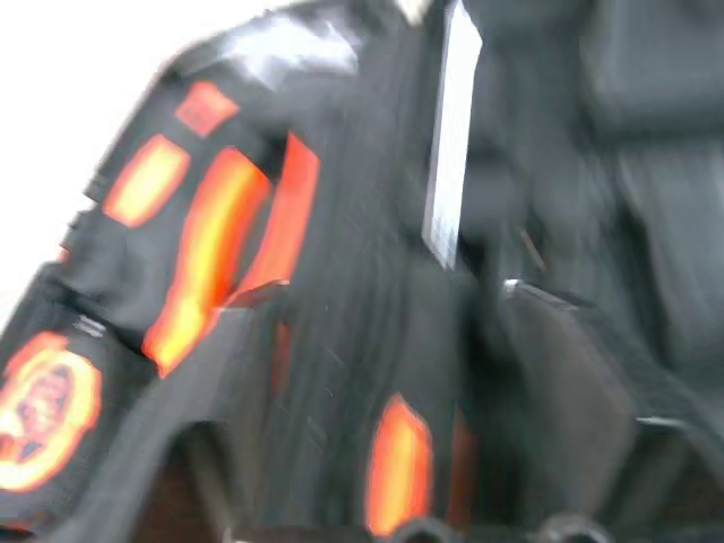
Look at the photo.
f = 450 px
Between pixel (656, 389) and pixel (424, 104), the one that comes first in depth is pixel (656, 389).
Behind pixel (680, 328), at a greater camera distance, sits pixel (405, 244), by 1.6 inches.
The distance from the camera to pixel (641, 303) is 3.9 inches.
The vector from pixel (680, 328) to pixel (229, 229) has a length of 5.1 inches.
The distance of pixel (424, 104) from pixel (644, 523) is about 5.0 inches.
